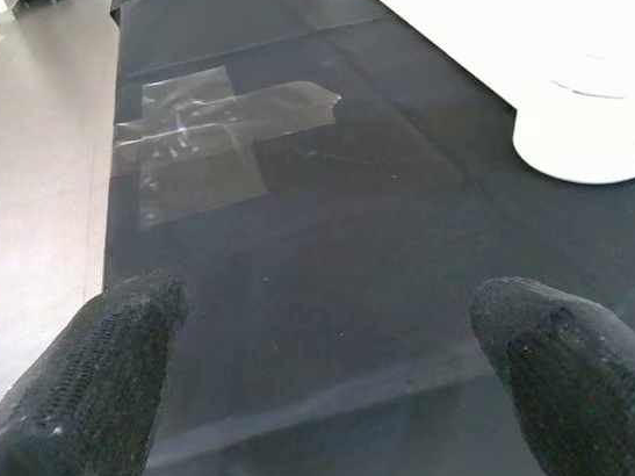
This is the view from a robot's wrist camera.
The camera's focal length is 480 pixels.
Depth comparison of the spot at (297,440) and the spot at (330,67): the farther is the spot at (330,67).
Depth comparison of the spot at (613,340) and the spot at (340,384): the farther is the spot at (340,384).
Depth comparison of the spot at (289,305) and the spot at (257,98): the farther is the spot at (257,98).
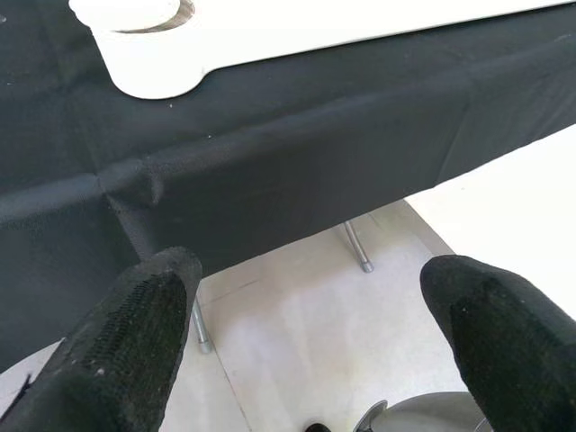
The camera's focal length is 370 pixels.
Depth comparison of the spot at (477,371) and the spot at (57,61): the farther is the spot at (57,61).
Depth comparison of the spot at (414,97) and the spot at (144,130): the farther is the spot at (414,97).
